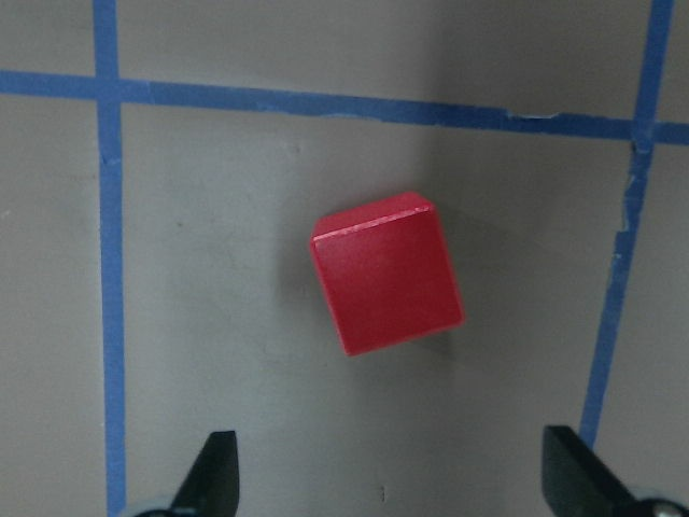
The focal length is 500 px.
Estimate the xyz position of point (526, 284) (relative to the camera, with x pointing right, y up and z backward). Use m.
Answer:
(0.082, -0.013, -0.229)

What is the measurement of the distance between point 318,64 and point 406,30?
38 millimetres

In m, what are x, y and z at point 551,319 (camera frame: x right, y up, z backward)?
(0.095, -0.029, -0.233)

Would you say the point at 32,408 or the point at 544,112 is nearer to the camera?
the point at 544,112

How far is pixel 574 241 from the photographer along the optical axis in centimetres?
22.4

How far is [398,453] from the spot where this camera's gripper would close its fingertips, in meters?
0.096

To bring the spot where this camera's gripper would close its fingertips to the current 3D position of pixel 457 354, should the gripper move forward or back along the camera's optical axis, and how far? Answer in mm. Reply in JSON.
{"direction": "forward", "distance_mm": 76}

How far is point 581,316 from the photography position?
0.762ft

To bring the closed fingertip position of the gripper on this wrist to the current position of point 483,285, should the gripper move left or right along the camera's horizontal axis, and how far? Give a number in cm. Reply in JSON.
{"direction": "right", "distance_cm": 5.0}

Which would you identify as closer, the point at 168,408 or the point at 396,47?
the point at 396,47

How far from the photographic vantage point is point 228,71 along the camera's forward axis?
0.670ft

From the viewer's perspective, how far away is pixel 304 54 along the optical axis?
20.3cm

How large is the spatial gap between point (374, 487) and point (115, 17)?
243mm

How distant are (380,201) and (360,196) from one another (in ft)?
0.036

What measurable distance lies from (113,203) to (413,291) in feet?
0.444

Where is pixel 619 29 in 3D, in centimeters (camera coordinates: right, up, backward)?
(11.1, 9.3, -20.3)

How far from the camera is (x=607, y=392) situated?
0.242 m

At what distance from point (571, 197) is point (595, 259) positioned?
0.031 metres

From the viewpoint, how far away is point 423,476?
0.251 meters

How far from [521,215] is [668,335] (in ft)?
0.308

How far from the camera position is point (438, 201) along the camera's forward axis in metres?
0.219

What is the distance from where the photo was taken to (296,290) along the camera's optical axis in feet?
0.744

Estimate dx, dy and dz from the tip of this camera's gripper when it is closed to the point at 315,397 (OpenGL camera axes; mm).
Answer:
(-28, -9, -79)

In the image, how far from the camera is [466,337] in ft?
0.768
